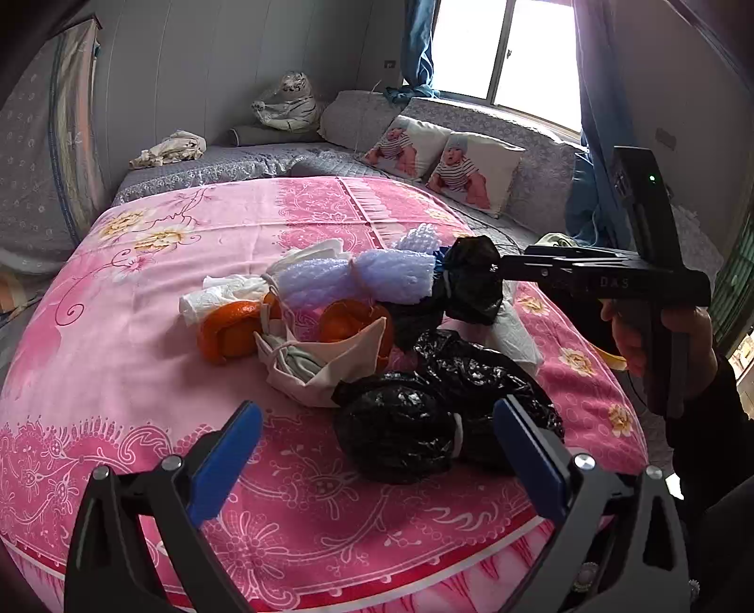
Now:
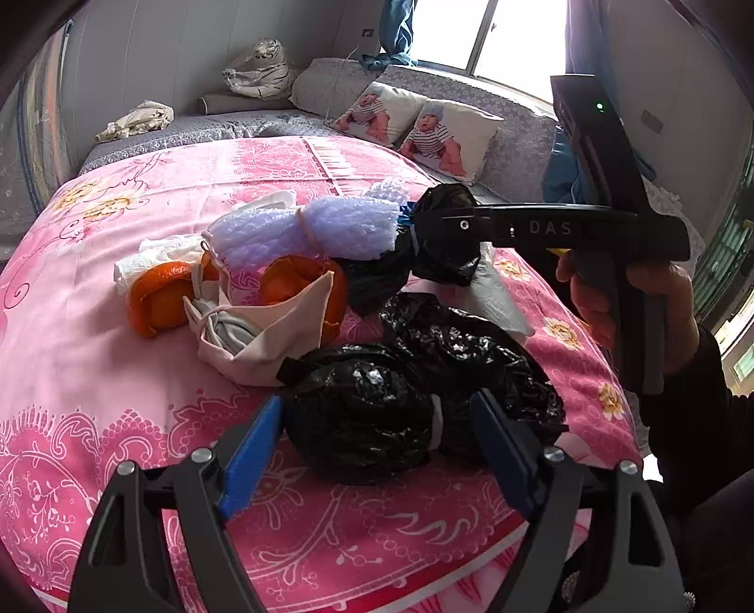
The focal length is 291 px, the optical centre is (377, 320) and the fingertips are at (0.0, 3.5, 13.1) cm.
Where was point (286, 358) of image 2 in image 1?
[339, 383]
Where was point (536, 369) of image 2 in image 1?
[540, 393]
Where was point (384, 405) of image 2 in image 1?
[421, 420]
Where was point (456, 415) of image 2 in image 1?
[475, 429]
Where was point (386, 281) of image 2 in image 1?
[423, 321]
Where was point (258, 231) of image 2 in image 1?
[318, 279]
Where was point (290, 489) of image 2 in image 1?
[348, 488]
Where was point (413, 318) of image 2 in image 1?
[440, 350]
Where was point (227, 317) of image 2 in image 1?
[296, 351]
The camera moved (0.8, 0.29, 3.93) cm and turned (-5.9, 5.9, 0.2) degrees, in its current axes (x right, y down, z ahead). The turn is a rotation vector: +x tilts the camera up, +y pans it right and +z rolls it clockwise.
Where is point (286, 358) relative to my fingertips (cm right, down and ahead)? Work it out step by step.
In image 1: (339, 383)
Lens distortion: too large to triangulate
Depth ≈ 12.5 cm
Right of the camera ≈ -4.1 cm
Down from the camera ≈ 1.7 cm
Offset = (right, down, depth) - fingertips = (-4.1, 1.7, 12.5) - (0.0, 3.5, 13.1) = (-4.1, -1.8, -0.6) cm
Between the fingers? no
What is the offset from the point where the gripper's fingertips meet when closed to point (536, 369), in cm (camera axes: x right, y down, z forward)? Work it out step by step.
In image 1: (540, 393)
Lens distortion: too large to triangulate
Depth ≈ 13.3 cm
Right of the camera ≈ 8.3 cm
Down from the camera ≈ 2.5 cm
Offset = (right, down, depth) - fingertips = (8.3, 2.5, 13.3) - (0.0, 3.5, 13.1) = (8.3, -1.0, 0.2) cm
Between the fingers? no
